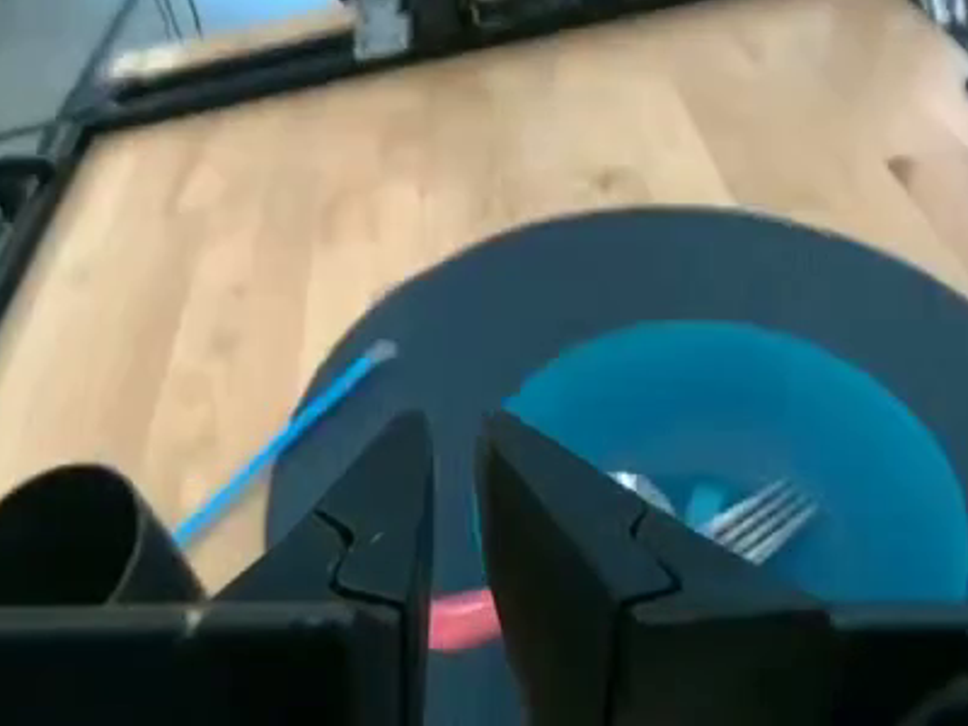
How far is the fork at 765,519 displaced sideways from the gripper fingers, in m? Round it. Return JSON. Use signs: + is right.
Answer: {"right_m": 0.16}
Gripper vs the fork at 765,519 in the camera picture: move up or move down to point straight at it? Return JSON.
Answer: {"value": "down"}
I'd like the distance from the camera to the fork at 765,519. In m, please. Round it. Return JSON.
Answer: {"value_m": 0.34}
